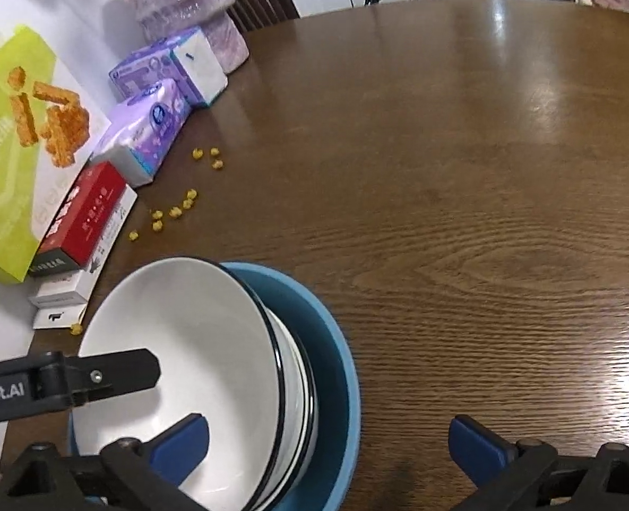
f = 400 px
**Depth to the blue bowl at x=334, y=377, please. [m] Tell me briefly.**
The blue bowl at x=334, y=377 lies at roughly 0.142 m from the camera.

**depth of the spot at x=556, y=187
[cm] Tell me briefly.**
From the viewpoint of this photo, the spot at x=556, y=187 is 24.9 cm away.

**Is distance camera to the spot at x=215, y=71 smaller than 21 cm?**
no

